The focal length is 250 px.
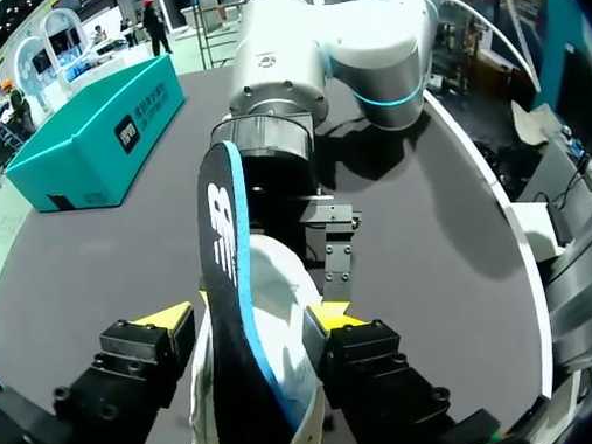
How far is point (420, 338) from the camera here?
204mm

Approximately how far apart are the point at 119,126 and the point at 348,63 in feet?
1.157

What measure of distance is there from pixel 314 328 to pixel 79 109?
0.755 m

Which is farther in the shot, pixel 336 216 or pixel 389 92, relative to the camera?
pixel 389 92

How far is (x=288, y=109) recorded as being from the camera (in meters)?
0.190

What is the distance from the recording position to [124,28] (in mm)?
3187

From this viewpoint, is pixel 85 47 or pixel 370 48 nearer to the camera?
pixel 370 48

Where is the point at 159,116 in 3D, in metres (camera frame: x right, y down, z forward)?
(-0.277, -0.222, 0.422)

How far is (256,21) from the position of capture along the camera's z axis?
200 mm

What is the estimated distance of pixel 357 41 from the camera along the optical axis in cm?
18.3

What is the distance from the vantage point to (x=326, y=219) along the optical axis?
7.14 inches

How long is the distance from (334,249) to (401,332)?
11.8 cm

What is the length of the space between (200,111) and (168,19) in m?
6.344

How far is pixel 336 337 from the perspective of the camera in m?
0.085

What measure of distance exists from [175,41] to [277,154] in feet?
23.013

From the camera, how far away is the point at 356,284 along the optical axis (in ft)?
0.799

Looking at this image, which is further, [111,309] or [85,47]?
[85,47]

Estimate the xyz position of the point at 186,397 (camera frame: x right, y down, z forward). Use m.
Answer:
(-0.096, 0.169, 0.173)

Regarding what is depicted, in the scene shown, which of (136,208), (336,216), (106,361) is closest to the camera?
(106,361)

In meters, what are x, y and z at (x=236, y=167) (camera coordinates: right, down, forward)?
(-0.024, -0.022, 0.098)

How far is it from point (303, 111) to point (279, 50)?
0.217 ft

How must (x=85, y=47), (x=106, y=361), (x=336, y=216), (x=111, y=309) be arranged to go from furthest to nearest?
(x=85, y=47), (x=111, y=309), (x=336, y=216), (x=106, y=361)

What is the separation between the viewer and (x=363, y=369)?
0.071 metres
